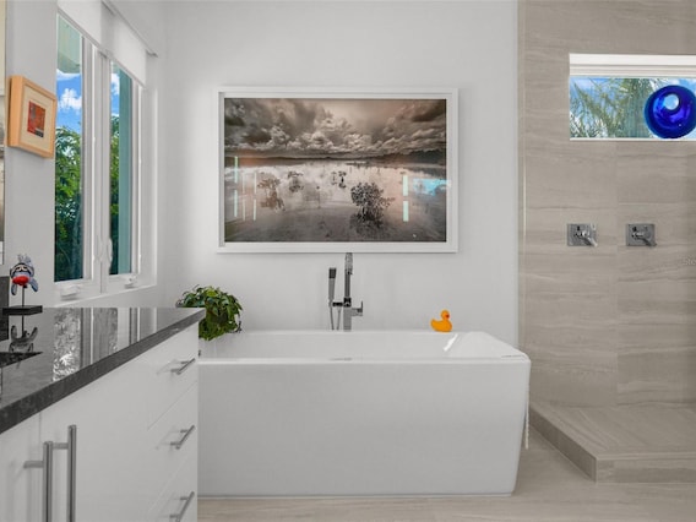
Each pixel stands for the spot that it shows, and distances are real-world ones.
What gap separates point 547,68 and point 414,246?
4.28 ft

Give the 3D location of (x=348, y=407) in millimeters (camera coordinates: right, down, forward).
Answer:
(2, 611, 2782)

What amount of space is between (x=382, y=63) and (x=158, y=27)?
1.29m

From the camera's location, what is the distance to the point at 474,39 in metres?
3.97

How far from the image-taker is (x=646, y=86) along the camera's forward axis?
165 inches

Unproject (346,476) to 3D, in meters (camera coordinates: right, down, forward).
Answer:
(-0.01, 0.91, 2.82)

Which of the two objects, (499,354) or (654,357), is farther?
(654,357)

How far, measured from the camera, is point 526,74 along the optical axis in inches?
154

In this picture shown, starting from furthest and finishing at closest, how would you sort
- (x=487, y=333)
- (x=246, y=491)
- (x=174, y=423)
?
1. (x=487, y=333)
2. (x=246, y=491)
3. (x=174, y=423)

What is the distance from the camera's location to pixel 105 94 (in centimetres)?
310

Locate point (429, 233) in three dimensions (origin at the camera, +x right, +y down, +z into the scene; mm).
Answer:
(478, -162, 3927)

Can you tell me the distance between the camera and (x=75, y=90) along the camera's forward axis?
285cm

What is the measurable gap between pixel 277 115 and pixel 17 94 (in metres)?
2.01

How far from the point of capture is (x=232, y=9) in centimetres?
389

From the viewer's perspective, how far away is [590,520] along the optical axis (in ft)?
8.58

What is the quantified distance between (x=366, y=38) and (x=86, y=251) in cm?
205

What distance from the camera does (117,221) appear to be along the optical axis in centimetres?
336

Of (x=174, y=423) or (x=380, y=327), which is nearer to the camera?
(x=174, y=423)

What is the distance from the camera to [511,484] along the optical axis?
9.38 ft

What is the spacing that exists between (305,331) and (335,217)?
0.69 metres

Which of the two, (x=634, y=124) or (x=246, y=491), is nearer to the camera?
(x=246, y=491)

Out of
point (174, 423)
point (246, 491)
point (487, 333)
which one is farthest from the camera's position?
point (487, 333)

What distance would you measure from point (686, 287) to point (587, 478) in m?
1.54
